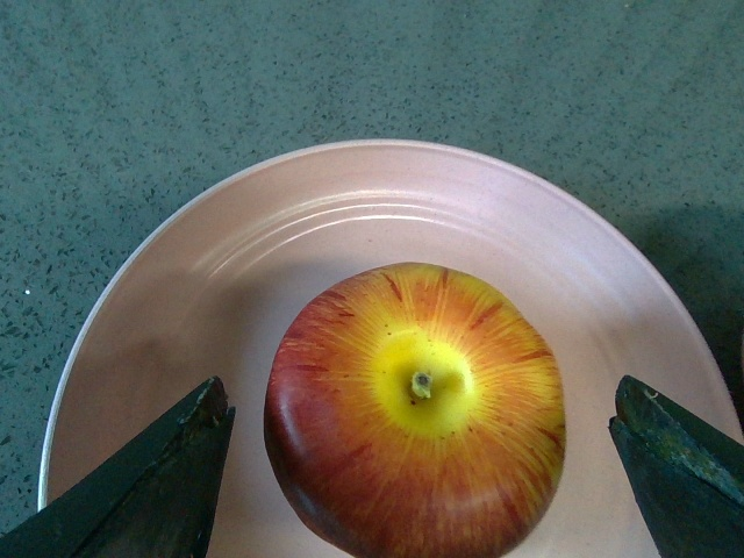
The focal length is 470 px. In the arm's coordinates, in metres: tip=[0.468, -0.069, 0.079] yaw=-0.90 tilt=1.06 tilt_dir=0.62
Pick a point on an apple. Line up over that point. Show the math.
Apple: pixel (414, 419)
Going straight down, the gripper lands at: (412, 383)
Offset right in the image ≈ -0.002 m
Offset up in the image ≈ -0.010 m
Image right, in the arm's axes = (cos(yaw), sin(yaw)) = (cos(-0.90), sin(-0.90)) = (0.622, -0.783)
Image up, in the arm's axes = (-sin(yaw), cos(yaw)) = (0.783, 0.622)
Move = offset right × image right + offset up × image up = -0.002 × (0.622, -0.783) + (-0.010) × (0.783, 0.622) = (-0.009, -0.005) m
New position = tip + move = (0.468, -0.069) + (-0.009, -0.005) = (0.459, -0.074) m
Distance to move = √((-0.009)² + (-0.005)²) = 0.010 m
Lined up already (within 0.02 m)? 0.010 < 0.02, so yes
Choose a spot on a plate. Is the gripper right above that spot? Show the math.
Plate: pixel (202, 302)
Going straight down, the gripper lands at: (412, 383)
Offset right in the image ≈ -0.061 m
Offset up in the image ≈ 0.039 m
Image right, in the arm's axes = (cos(yaw), sin(yaw)) = (cos(-0.90), sin(-0.90)) = (0.622, -0.783)
Image up, in the arm's axes = (-sin(yaw), cos(yaw)) = (0.783, 0.622)
Move = offset right × image right + offset up × image up = -0.061 × (0.622, -0.783) + 0.039 × (0.783, 0.622) = (-0.007, 0.072) m
New position = tip + move = (0.468, -0.069) + (-0.007, 0.072) = (0.461, 0.003) m
Distance to move = √((-0.007)² + 0.072²) = 0.072 m
Lined up (within 0.02 m)? 0.072 ≥ 0.02, so no
